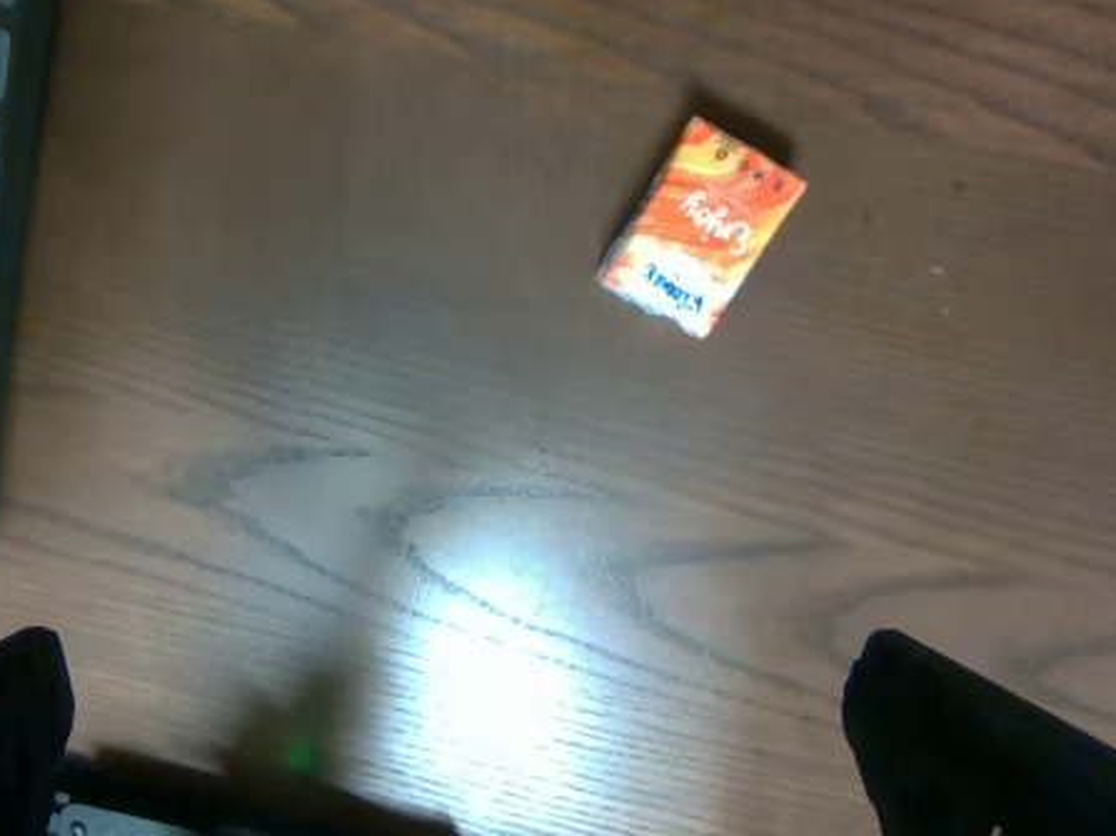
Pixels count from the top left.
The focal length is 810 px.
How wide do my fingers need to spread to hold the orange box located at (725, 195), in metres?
0.048 m
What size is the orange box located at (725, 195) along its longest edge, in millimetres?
73 mm
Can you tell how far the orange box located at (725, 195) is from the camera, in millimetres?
314 mm
